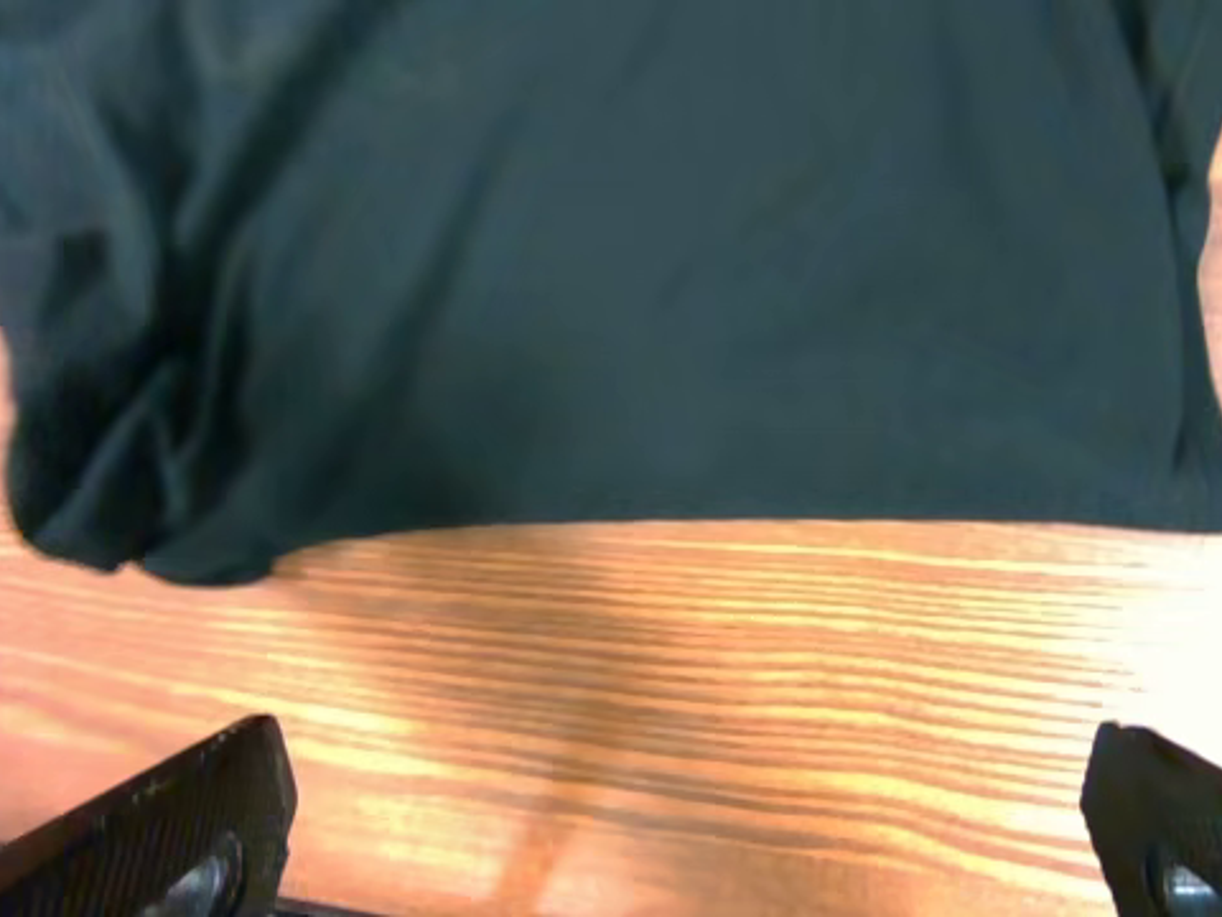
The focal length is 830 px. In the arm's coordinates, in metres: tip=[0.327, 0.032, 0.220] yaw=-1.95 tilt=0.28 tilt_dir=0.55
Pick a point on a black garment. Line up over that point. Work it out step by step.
Black garment: at (423, 263)
Where the gripper would land: (847, 394)
Error right in the image ≈ -0.177 m
Error up in the image ≈ 0.046 m
Image right, in the arm's axes = (cos(yaw), sin(yaw)) = (cos(-1.95), sin(-1.95)) = (-0.370, -0.929)
Image up, in the arm's axes = (-sin(yaw), cos(yaw)) = (0.929, -0.370)
Move = error right * image right + error up * image up = -0.177 * (-0.370, -0.929) + 0.046 * (0.929, -0.370) = (0.108, 0.147) m
Target = tip + move = (0.327, 0.032) + (0.108, 0.147) = (0.435, 0.179) m
Distance to move = sqrt(0.108^2 + 0.147^2) = 0.182 m
Lined up already (within 0.02 m)? 0.182 >= 0.02, so no
